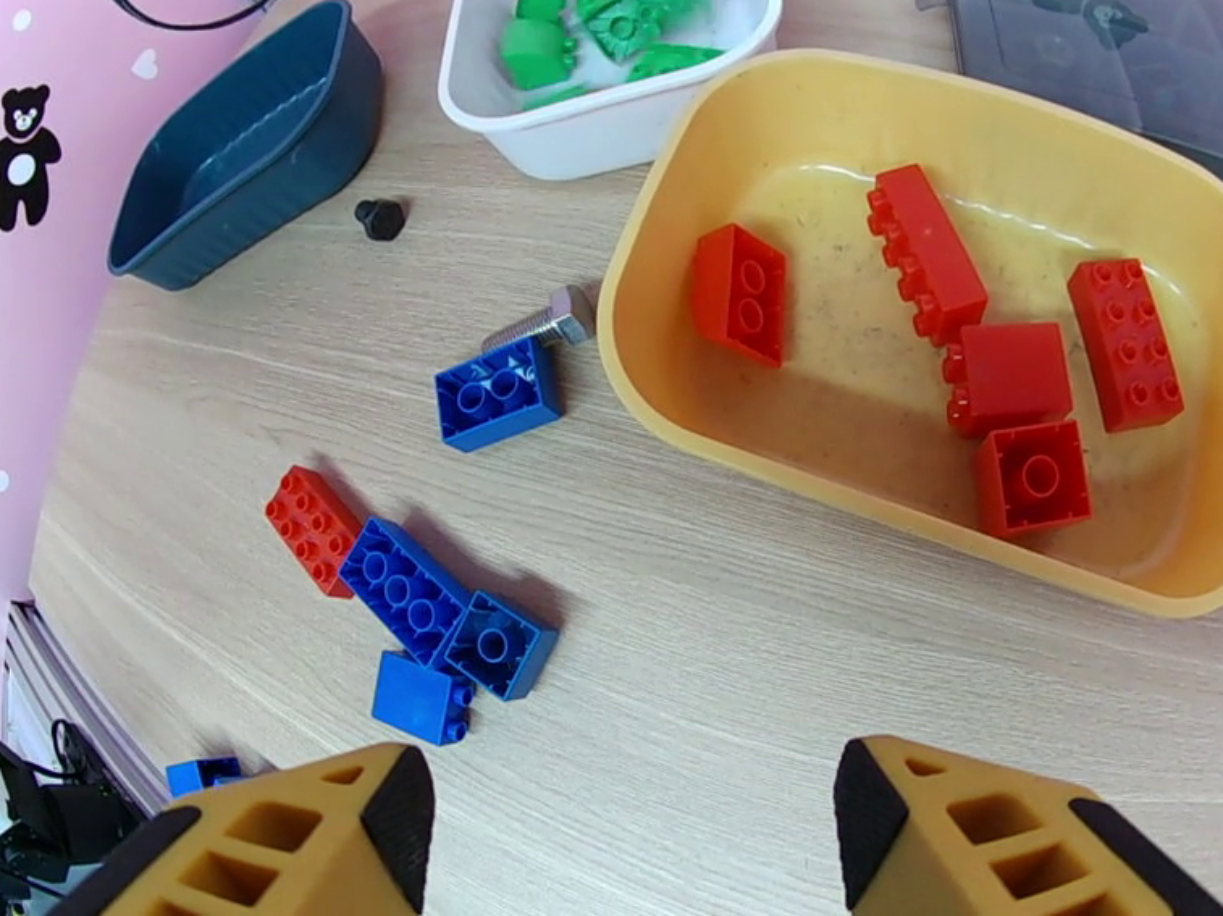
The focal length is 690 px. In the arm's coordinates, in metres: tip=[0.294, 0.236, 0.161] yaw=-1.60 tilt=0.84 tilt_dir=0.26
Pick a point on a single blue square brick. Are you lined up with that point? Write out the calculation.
Single blue square brick: at (501, 390)
Where the gripper would land if it went straight down: (761, 704)
Gap right in the image ≈ -0.098 m
Gap up in the image ≈ 0.126 m
Image right, in the arm's axes = (cos(yaw), sin(yaw)) = (cos(-1.60), sin(-1.60)) = (-0.029, -1.000)
Image up, in the arm's axes = (-sin(yaw), cos(yaw)) = (1.000, -0.029)
Move = gap right × image right + gap up × image up = -0.098 × (-0.029, -1.000) + 0.126 × (1.000, -0.029) = (0.129, 0.094) m
Target = tip + move = (0.294, 0.236) + (0.129, 0.094) = (0.423, 0.330) m
Length of the move = √(0.129² + 0.094²) = 0.160 m
Lined up (within 0.02 m)? 0.160 ≥ 0.02, so no
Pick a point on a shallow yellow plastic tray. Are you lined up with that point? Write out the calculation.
Shallow yellow plastic tray: at (653, 226)
Where the gripper would land if it went straight down: (761, 704)
Gap right in the image ≈ -0.020 m
Gap up in the image ≈ 0.159 m
Image right, in the arm's axes = (cos(yaw), sin(yaw)) = (cos(-1.60), sin(-1.60)) = (-0.029, -1.000)
Image up, in the arm's axes = (-sin(yaw), cos(yaw)) = (1.000, -0.029)
Move = gap right × image right + gap up × image up = -0.020 × (-0.029, -1.000) + 0.159 × (1.000, -0.029) = (0.160, 0.015) m
Target = tip + move = (0.294, 0.236) + (0.160, 0.015) = (0.454, 0.251) m
Length of the move = √(0.160² + 0.015²) = 0.161 m
Lined up (within 0.02 m)? 0.161 ≥ 0.02, so no
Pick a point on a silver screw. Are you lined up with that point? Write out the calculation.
Silver screw: at (543, 320)
Where the gripper would land if it went straight down: (761, 704)
Gap right in the image ≈ -0.080 m
Gap up in the image ≈ 0.155 m
Image right, in the arm's axes = (cos(yaw), sin(yaw)) = (cos(-1.60), sin(-1.60)) = (-0.029, -1.000)
Image up, in the arm's axes = (-sin(yaw), cos(yaw)) = (1.000, -0.029)
Move = gap right × image right + gap up × image up = -0.080 × (-0.029, -1.000) + 0.155 × (1.000, -0.029) = (0.157, 0.076) m
Target = tip + move = (0.294, 0.236) + (0.157, 0.076) = (0.451, 0.312) m
Length of the move = √(0.157² + 0.076²) = 0.174 m
Lined up (within 0.02 m)? 0.174 ≥ 0.02, so no
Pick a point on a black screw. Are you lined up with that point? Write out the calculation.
Black screw: at (380, 218)
Where the gripper would land if it went straight down: (761, 704)
Gap right in the image ≈ -0.180 m
Gap up in the image ≈ 0.238 m
Image right, in the arm's axes = (cos(yaw), sin(yaw)) = (cos(-1.60), sin(-1.60)) = (-0.029, -1.000)
Image up, in the arm's axes = (-sin(yaw), cos(yaw)) = (1.000, -0.029)
Move = gap right × image right + gap up × image up = -0.180 × (-0.029, -1.000) + 0.238 × (1.000, -0.029) = (0.243, 0.173) m
Target = tip + move = (0.294, 0.236) + (0.243, 0.173) = (0.537, 0.409) m
Length of the move = √(0.243² + 0.173²) = 0.298 m
Lined up (within 0.02 m)? 0.298 ≥ 0.02, so no
